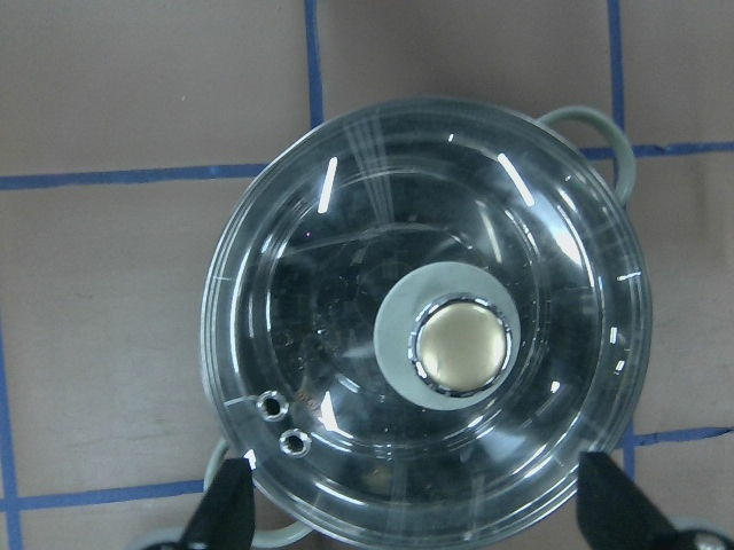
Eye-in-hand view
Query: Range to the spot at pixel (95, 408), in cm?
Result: 39.8 cm
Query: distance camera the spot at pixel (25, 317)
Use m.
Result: 0.391 m
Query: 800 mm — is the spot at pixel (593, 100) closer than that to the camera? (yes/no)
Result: yes
